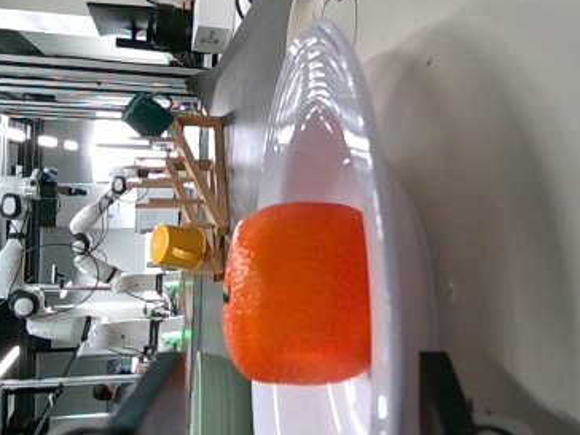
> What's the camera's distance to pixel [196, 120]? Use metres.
1.125 metres.
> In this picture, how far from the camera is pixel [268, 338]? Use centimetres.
21.0 centimetres.
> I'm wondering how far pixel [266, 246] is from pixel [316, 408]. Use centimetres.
10.7 centimetres.
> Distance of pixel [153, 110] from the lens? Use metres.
1.120 metres.
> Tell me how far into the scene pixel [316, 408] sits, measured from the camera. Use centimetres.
28.6 centimetres.
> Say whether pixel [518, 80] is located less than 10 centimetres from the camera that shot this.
Nope.
